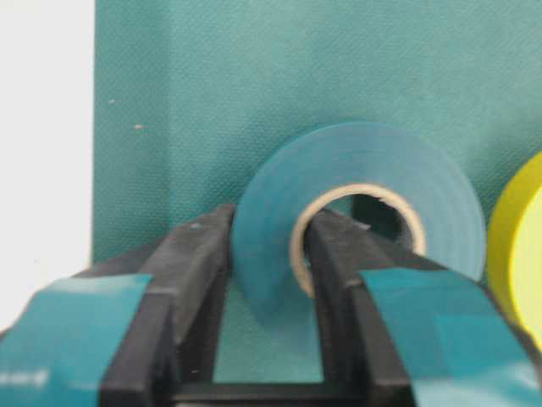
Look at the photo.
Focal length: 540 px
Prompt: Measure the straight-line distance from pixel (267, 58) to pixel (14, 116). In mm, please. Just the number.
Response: 79

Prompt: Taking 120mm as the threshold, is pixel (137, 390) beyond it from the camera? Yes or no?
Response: No

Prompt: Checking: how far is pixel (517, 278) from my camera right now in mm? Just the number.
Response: 153

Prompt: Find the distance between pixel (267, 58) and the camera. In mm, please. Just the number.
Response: 163

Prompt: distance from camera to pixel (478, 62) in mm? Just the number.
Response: 164

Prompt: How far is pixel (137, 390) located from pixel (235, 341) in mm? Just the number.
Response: 115

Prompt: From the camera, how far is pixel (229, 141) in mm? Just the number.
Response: 168

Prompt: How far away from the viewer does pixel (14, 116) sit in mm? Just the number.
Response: 165

